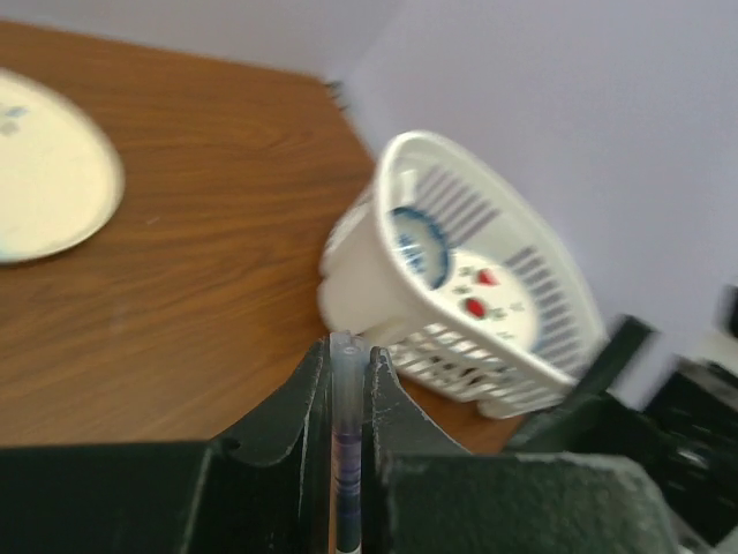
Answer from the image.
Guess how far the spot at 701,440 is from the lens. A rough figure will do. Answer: About 25 cm.
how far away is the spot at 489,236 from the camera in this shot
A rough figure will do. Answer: Looks like 74 cm.
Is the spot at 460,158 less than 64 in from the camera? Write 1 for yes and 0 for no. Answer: 1
